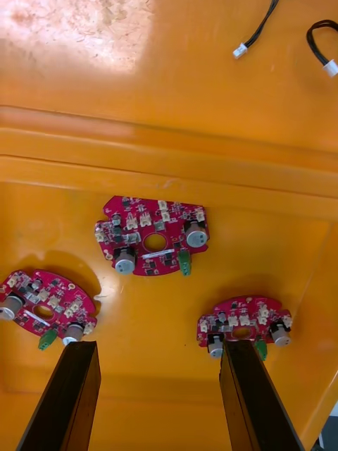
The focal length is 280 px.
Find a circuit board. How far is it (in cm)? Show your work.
Pixel: (253, 318)
Endpoints: (197, 322), (291, 317)
Apparent size = √((291 - 197)² + (322 - 317)²) = 94 px
True size ≈ 9.0 cm
Depth = focal length × true size / apparent size = 280 × 9.0 / 94 = 26.8 cm
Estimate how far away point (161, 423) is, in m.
0.317
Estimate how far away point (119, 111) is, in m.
0.201
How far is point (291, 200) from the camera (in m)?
0.162
